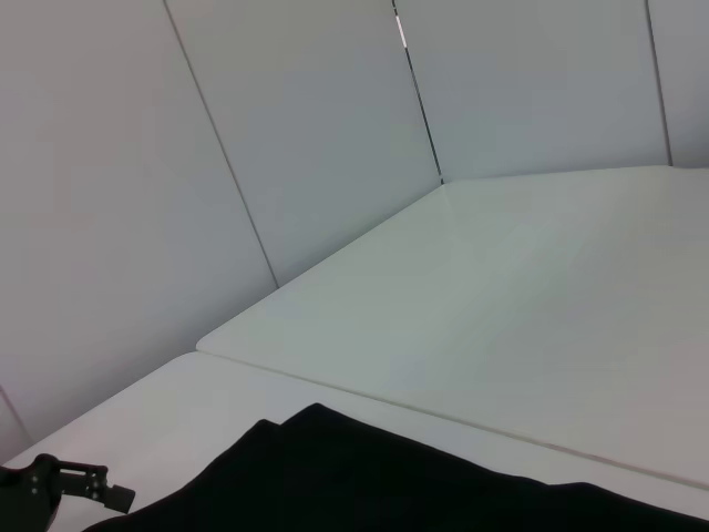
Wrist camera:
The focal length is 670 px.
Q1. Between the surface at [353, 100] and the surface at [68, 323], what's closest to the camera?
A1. surface at [68, 323]

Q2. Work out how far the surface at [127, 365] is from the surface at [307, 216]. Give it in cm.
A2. 34.5

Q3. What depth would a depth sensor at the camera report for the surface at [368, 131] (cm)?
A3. 111.3

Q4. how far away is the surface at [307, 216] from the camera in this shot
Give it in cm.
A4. 105.6

